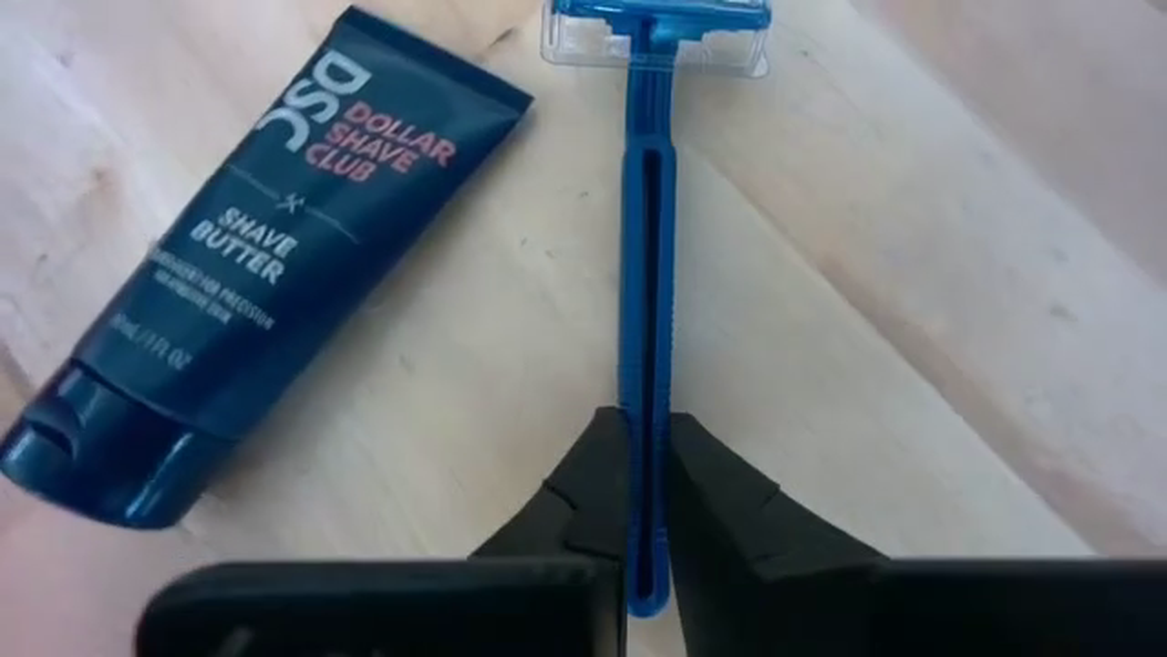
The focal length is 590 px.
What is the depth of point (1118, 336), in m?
0.112
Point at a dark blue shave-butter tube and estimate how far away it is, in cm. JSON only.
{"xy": [256, 256], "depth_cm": 9.7}
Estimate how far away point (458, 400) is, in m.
0.113
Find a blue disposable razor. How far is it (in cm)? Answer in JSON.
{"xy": [642, 274], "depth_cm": 10.7}
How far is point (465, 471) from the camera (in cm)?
11.1
